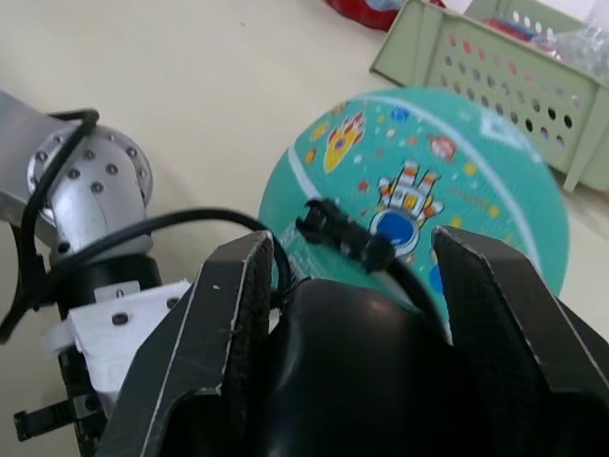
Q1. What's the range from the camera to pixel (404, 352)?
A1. 7.7 centimeters

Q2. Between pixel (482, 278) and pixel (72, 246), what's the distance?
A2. 19.2 centimeters

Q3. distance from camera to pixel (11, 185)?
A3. 22.1 centimeters

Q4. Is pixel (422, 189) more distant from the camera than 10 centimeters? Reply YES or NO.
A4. YES

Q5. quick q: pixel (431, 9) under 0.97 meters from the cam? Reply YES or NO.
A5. YES

